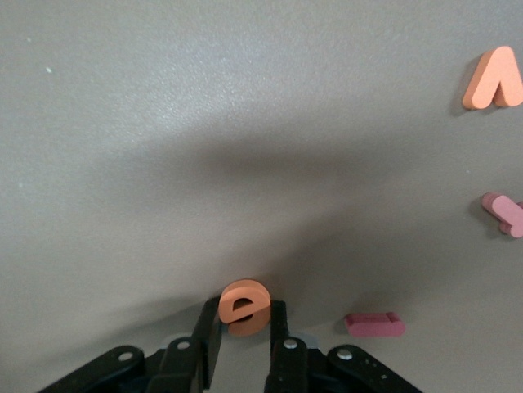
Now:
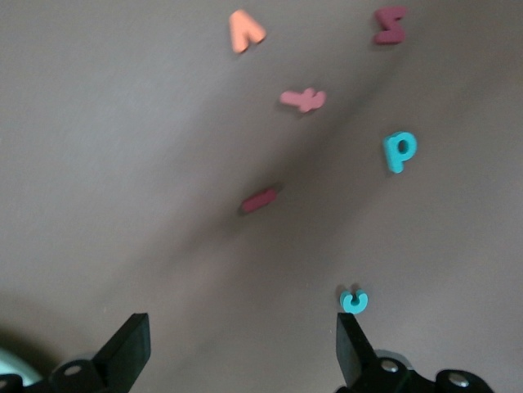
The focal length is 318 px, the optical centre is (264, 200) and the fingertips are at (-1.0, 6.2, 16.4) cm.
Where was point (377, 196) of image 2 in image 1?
out of view
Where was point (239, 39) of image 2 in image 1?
[481, 89]
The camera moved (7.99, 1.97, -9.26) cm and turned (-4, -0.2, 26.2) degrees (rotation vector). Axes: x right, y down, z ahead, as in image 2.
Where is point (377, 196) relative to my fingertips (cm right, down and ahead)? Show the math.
Match in image 1: out of view, so can't triangulate
Depth ~ 27.7 cm
Right of the camera ~ 10.0 cm
Down from the camera ~ -0.3 cm
Offset = (right, down, depth) - fingertips = (10.0, -0.3, 27.7) - (-1.0, 6.2, 16.4) = (11.0, -6.5, 11.3) cm
Between the fingers? no
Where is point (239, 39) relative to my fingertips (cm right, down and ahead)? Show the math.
Match in image 1: (481, 89)
Lens distortion: small
Without the rotation = (481, 89) rotated by (4, 0.2, -26.2) degrees = (412, -25)
Disparity in x = 412 - 239 = 173 px
Pixels from centre = 412 - 264 = 148 px
Depth = (focal length * move right - pixels from centre * move ahead) / disparity = (318 * 7.99 - 148 * (-9.26)) / 173 = (2540.82 - (-1370.48)) / 173 = 3911.3 / 173 = 22.6 cm
Right of the camera = (x - centre x) * depth / focal length = (239 - 264) * 22.6 / 318 = -1.8 cm
Down from the camera = (y - centre y) * depth / focal length = (39 - 200) * 22.6 / 318 = -11.4 cm
Offset = (right, down, depth) - fingertips = (-1.8, -11.4, 22.6) - (-1.0, 6.2, 16.4) = (-0.8, -17.6, 6.2) cm
Between the fingers? no
